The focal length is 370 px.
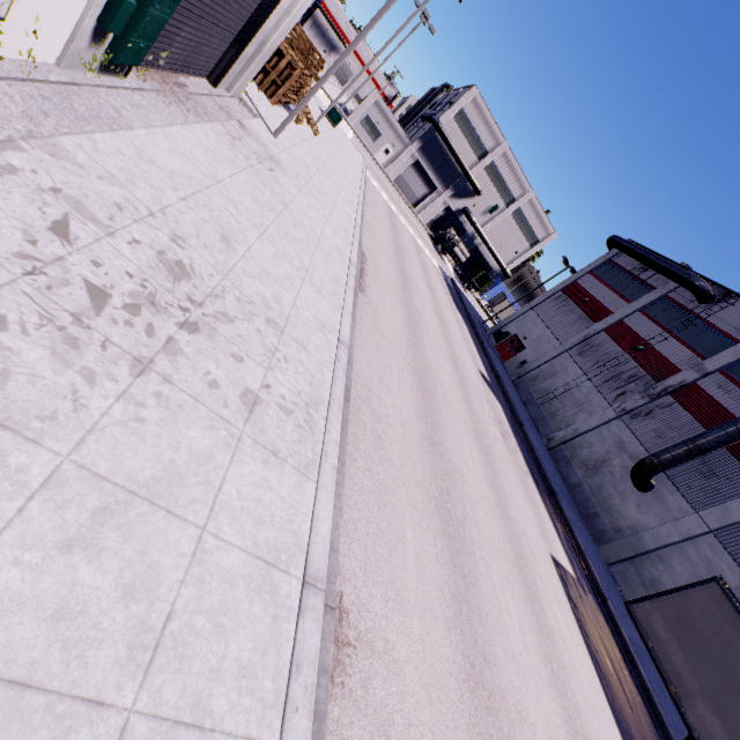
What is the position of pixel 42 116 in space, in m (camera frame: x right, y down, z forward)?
(-4.31, -3.33, 4.86)

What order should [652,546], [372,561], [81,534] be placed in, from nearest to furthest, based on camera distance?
[81,534]
[372,561]
[652,546]

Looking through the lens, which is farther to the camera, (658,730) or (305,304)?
(658,730)

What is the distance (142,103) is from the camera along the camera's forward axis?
7.22 m

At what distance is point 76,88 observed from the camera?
5.79 m

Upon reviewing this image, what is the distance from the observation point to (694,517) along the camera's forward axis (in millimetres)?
18188

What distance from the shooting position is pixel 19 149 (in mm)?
4082

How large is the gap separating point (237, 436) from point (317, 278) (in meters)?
5.64

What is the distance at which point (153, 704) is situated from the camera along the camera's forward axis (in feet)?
8.09

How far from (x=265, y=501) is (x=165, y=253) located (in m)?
3.60

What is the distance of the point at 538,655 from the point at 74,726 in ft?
29.1

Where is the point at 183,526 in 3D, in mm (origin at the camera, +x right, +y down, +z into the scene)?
(-1643, 1379, 3256)

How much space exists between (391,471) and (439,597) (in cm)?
225

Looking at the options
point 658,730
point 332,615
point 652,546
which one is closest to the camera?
point 332,615

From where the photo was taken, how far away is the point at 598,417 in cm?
2483

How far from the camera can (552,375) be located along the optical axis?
3006 cm

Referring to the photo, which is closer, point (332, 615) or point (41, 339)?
point (41, 339)

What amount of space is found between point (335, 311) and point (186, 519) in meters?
6.20

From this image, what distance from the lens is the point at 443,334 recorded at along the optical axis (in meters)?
19.9

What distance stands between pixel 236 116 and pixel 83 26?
6.90 meters

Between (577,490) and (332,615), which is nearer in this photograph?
(332,615)

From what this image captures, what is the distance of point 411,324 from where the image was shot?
50.3 ft

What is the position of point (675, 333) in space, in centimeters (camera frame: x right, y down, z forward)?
(2061, -245, 2494)
